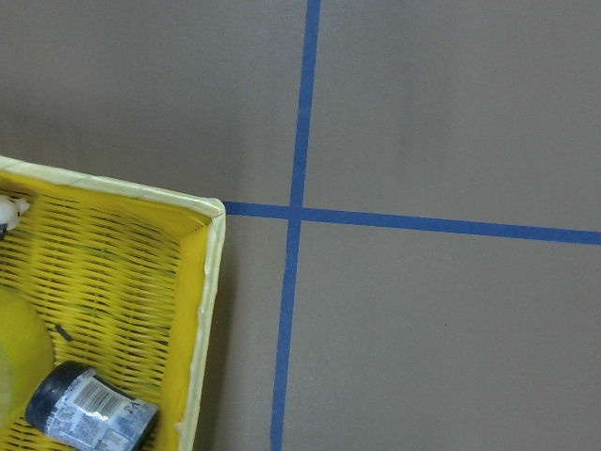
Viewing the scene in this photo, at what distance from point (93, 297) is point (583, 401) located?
39.5 cm

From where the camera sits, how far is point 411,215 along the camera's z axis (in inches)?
13.39

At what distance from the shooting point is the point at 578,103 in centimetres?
33.6

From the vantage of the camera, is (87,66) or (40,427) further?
(87,66)

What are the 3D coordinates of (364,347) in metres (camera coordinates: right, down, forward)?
(0.050, 0.097, 0.344)

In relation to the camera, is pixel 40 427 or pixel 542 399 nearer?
pixel 40 427

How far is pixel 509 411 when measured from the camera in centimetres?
34.7

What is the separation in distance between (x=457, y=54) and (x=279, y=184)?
0.558 feet

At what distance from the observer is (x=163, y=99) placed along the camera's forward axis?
13.21 inches

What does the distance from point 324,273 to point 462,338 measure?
12.1 centimetres

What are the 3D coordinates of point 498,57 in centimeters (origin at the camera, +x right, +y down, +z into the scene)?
(15.3, -13.0, 33.5)

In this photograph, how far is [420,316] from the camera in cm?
34.3

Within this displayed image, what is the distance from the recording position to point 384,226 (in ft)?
1.117

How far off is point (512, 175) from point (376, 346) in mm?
171

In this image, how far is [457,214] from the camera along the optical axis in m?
0.340

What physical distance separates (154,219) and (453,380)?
261 millimetres

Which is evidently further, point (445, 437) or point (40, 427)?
point (445, 437)

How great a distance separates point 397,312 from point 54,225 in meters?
0.274

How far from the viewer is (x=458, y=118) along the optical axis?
337 millimetres

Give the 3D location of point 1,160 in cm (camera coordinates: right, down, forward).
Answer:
(-18.3, -4.0, 26.5)

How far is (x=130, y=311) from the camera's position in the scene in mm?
330
